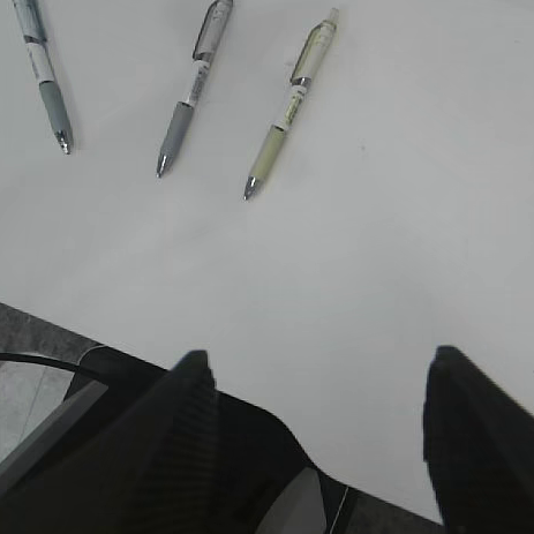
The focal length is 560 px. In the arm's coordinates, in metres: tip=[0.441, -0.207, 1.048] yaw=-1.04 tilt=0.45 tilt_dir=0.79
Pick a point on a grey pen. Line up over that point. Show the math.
Grey pen: at (217, 16)
Spot straight below the gripper: (357, 285)
Offset right in the image ≈ -0.100 m
Offset up in the image ≈ 0.191 m
Image right, in the arm's axes = (cos(yaw), sin(yaw)) = (cos(-1.04), sin(-1.04)) = (0.506, -0.862)
Image up, in the arm's axes = (-sin(yaw), cos(yaw)) = (0.862, 0.506)
Move = offset right × image right + offset up × image up = -0.100 × (0.506, -0.862) + 0.191 × (0.862, 0.506) = (0.114, 0.183) m
Target = tip + move = (0.441, -0.207) + (0.114, 0.183) = (0.555, -0.024) m
Length of the move = √(0.114² + 0.183²) = 0.216 m
Lined up to begin with (within 0.02 m)? 0.216 ≥ 0.02, so no
